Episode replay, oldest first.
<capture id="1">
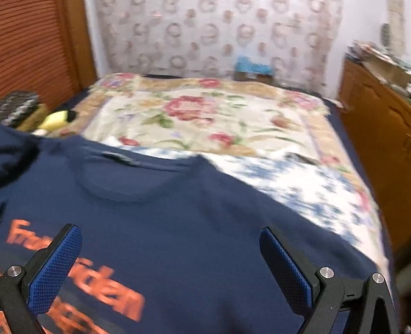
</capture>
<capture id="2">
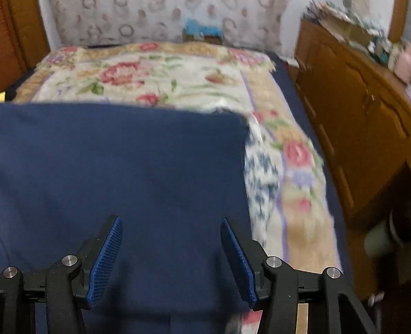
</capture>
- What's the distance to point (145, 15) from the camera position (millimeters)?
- 1455 mm
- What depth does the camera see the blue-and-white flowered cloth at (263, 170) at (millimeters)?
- 519 mm
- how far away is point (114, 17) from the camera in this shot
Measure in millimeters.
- 1432 mm
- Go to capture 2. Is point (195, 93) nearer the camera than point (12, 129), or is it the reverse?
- Point (12, 129)
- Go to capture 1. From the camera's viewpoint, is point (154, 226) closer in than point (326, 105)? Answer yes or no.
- Yes
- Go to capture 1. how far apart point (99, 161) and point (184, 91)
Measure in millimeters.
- 950 mm
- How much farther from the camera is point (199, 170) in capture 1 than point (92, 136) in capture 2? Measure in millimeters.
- 50 mm
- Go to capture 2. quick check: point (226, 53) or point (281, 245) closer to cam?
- Point (281, 245)
